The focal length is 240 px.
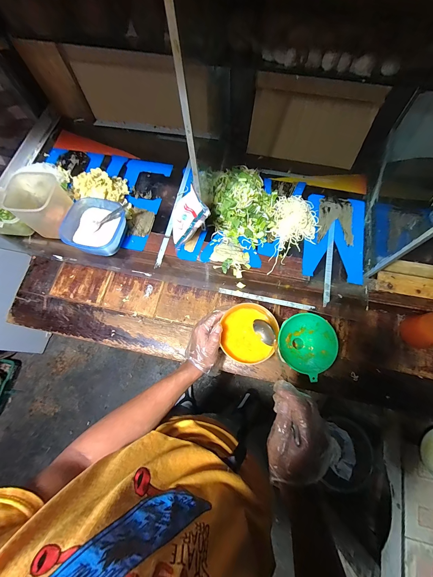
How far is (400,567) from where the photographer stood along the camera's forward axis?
70.6cm

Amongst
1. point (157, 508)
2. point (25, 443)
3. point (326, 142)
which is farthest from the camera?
point (25, 443)

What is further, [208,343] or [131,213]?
[131,213]

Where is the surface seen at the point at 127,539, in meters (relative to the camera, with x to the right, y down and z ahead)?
(-0.079, 0.222, 0.216)

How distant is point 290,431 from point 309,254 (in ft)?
1.186

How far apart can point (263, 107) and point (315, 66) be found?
269 mm

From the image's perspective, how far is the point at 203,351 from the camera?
0.512 meters

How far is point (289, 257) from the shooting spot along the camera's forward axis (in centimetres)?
54.2

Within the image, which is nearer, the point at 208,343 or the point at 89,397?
the point at 208,343

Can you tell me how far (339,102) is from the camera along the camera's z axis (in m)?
0.528

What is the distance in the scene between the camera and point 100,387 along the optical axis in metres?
1.443

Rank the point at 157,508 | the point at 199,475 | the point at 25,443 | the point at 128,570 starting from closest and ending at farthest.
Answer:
the point at 128,570 → the point at 157,508 → the point at 199,475 → the point at 25,443

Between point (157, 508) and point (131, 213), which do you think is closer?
point (157, 508)

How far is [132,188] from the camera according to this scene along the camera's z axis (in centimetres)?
61.6

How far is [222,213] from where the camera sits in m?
0.554

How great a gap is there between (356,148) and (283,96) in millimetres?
207

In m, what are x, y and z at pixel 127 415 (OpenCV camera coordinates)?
(-0.159, 0.227, 0.435)

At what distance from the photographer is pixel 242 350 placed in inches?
21.22

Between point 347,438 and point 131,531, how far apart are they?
51.51 inches

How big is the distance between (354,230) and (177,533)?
612 millimetres

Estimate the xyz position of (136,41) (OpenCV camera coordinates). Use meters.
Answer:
(-0.158, -0.487, 0.482)

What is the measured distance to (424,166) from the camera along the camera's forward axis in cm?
59.6

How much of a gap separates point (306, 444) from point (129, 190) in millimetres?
629
